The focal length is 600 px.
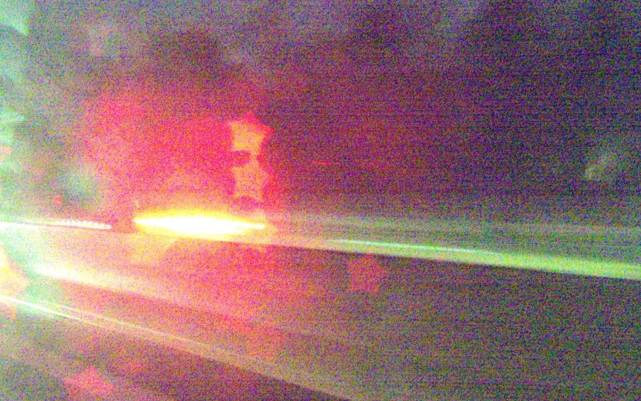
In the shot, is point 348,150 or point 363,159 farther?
point 348,150

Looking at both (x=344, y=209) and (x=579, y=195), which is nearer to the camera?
(x=579, y=195)

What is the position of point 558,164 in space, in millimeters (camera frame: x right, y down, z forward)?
(11518, -1709, 29904)

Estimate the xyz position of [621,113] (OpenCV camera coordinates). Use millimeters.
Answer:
(16837, -4753, 34584)

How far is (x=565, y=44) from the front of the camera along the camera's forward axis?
35.5 meters

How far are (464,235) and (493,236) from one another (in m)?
1.32

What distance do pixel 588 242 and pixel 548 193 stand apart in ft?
14.9

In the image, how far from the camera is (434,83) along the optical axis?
4588 centimetres

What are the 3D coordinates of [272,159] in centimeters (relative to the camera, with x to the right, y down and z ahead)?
(-338, -278, 4199)

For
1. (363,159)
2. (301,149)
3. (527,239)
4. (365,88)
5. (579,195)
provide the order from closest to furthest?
1. (527,239)
2. (579,195)
3. (363,159)
4. (301,149)
5. (365,88)

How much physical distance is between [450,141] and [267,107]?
25.8 meters

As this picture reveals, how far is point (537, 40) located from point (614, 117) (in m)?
8.33

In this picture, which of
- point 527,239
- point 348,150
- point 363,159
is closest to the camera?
point 527,239

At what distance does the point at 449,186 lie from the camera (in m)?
33.1

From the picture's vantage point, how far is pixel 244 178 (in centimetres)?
4379

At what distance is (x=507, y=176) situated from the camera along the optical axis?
31.5 m

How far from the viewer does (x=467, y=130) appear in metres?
34.8

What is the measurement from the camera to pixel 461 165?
3306 cm

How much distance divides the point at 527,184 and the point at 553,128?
352 cm

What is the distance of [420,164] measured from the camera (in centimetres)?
3472

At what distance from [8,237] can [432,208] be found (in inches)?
978

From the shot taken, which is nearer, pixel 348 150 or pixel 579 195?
pixel 579 195

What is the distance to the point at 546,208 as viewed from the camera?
27218 millimetres
